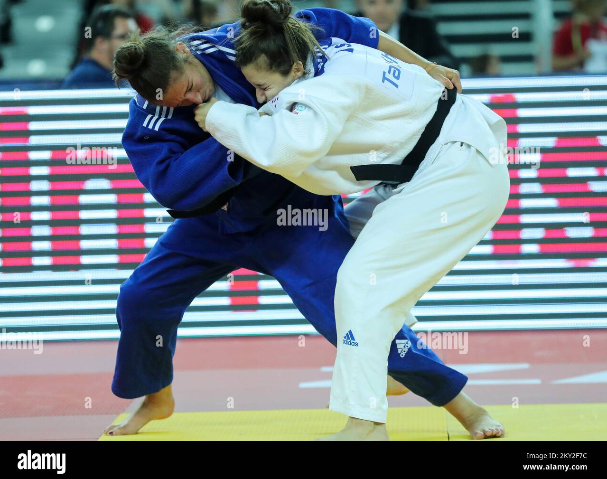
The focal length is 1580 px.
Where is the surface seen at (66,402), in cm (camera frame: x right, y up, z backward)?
(-103, -71, -689)

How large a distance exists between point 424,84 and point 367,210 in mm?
696

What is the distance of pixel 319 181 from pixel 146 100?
61 centimetres

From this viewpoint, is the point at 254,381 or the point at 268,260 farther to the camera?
the point at 254,381

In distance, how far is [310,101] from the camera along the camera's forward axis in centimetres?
458

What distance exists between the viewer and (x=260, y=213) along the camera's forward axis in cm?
542

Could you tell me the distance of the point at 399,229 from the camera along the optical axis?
493 cm

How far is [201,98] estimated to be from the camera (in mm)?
4988

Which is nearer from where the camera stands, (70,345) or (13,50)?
(70,345)

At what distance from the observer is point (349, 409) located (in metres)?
4.79

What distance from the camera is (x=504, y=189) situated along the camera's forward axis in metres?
5.28

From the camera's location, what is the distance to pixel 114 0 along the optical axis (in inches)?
431

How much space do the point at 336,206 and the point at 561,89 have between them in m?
3.36

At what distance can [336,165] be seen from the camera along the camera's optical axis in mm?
4973

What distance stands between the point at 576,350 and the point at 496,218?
284 centimetres

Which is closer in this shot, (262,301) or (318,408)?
(318,408)

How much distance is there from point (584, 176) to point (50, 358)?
3075 mm

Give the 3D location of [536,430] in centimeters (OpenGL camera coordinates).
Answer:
(82, -67, -555)

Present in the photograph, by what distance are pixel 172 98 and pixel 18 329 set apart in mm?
4244

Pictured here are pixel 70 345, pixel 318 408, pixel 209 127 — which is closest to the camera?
pixel 209 127

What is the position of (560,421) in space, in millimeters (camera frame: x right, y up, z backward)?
(942, -666, -5790)

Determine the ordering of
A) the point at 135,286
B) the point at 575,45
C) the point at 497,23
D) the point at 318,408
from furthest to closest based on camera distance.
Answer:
the point at 497,23 → the point at 575,45 → the point at 318,408 → the point at 135,286

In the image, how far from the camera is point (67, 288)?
29.2 feet
